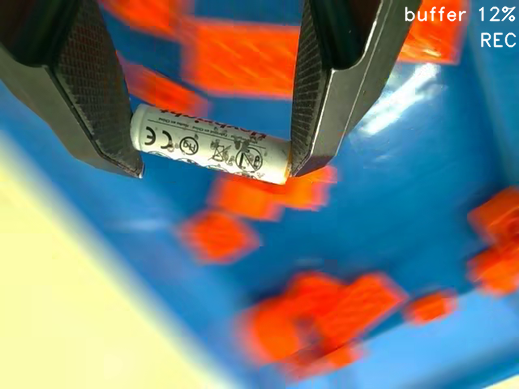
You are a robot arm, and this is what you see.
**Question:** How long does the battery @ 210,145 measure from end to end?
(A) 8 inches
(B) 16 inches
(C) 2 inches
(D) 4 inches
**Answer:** C

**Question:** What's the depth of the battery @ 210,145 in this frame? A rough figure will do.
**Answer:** 4 inches

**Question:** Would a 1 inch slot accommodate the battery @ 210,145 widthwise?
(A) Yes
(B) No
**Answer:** A

